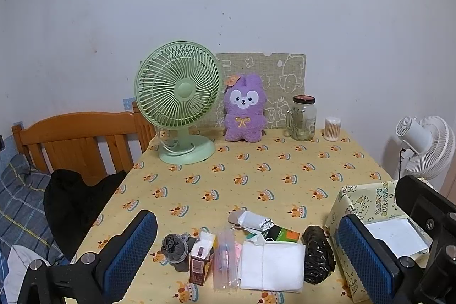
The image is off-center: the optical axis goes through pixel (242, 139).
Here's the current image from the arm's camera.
in camera coordinates (x right, y down, z forward), what is the position of the purple plush rabbit? use centimetres.
[-0.5, -16.0, 68.0]

In the camera's frame, with x right, y down, z forward, what is the (x, y, z) position of the green desk fan in centimetres?
[-15.2, -15.1, 45.1]

